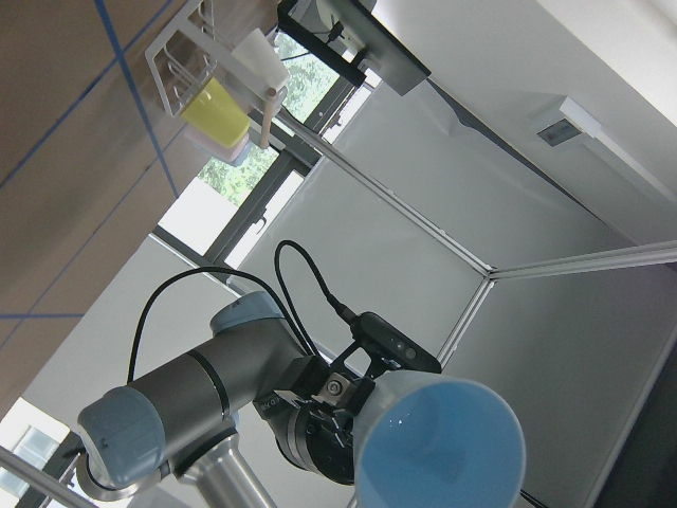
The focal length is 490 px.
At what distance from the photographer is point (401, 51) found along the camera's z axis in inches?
40.08

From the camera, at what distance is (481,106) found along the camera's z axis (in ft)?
9.860

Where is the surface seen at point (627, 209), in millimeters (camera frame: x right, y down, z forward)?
(1754, -291, 2983)

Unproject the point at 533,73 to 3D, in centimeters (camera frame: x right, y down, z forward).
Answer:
(100.0, -94.2, 252.5)

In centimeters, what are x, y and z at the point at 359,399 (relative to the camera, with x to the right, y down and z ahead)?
(1.5, 10.6, 36.5)

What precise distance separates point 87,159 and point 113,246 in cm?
45.2

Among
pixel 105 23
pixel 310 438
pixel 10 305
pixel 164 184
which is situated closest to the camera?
pixel 310 438

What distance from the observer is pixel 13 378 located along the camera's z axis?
1.101 meters

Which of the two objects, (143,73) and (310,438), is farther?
(143,73)

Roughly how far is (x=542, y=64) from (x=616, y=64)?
34.5 centimetres

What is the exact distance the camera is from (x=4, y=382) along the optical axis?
106.9 centimetres

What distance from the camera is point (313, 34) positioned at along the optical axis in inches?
48.74

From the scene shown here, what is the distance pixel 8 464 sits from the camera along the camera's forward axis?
1192 mm

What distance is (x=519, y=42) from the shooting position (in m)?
2.412

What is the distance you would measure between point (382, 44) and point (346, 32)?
0.162m

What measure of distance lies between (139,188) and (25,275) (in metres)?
0.304

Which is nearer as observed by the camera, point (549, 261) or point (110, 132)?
point (110, 132)

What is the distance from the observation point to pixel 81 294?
3.794ft

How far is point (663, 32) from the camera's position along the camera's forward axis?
198.8 cm

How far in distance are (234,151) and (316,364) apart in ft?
1.545

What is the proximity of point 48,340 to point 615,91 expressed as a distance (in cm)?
249.7

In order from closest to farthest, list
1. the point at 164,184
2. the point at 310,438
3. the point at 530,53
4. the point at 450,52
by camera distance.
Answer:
the point at 310,438
the point at 164,184
the point at 530,53
the point at 450,52

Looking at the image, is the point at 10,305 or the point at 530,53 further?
the point at 530,53
